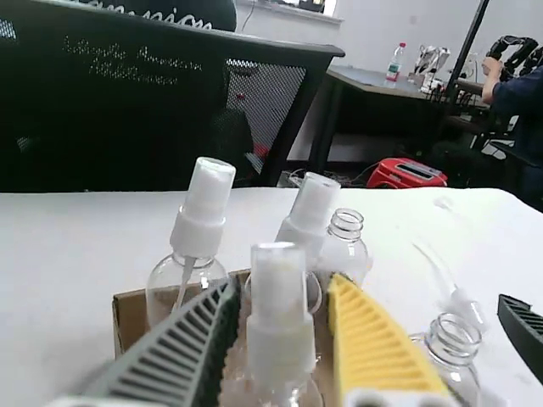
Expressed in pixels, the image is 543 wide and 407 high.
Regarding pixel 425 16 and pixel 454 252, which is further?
pixel 425 16

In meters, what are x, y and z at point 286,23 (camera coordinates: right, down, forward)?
(0.070, -0.871, 1.846)

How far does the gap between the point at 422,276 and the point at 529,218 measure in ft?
0.971

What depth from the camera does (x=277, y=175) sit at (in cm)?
68.4

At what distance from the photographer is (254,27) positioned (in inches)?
71.01

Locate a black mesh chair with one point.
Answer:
[254, 94]

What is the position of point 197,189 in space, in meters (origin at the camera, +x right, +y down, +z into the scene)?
(-0.033, -0.007, 0.172)

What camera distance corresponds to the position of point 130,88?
0.460 m

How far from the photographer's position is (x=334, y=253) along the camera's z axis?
0.230 metres

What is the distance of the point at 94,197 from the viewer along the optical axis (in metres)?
0.408

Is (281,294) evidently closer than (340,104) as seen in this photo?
Yes

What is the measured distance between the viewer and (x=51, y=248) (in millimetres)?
334

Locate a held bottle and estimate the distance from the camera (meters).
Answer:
(277,331), 0.111 meters

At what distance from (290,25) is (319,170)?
0.729m

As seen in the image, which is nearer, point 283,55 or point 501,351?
point 501,351

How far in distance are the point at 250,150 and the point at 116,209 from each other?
272mm

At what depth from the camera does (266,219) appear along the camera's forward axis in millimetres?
429

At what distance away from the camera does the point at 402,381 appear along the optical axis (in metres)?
0.083

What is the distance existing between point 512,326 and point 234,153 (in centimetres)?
48.5
